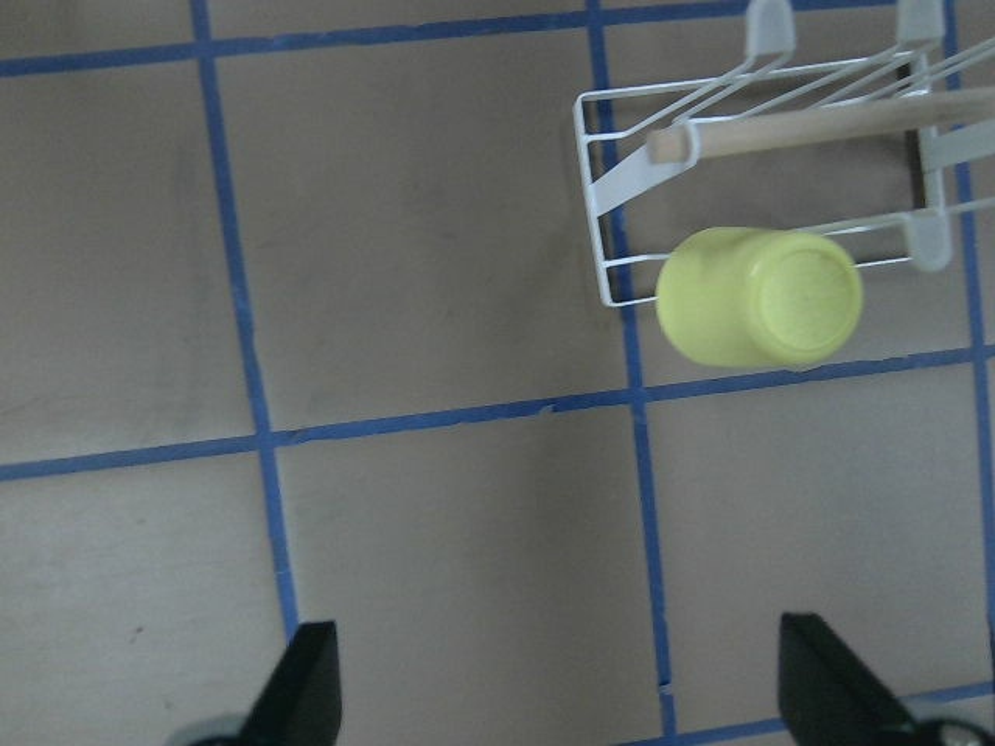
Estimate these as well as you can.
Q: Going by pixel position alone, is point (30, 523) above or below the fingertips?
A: Above
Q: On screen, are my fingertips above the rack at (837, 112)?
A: No
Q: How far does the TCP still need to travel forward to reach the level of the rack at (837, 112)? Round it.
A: Approximately 15 cm
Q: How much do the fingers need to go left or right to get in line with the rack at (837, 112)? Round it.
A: 12 cm to the right
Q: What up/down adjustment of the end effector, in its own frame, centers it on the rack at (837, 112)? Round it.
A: 15 cm up
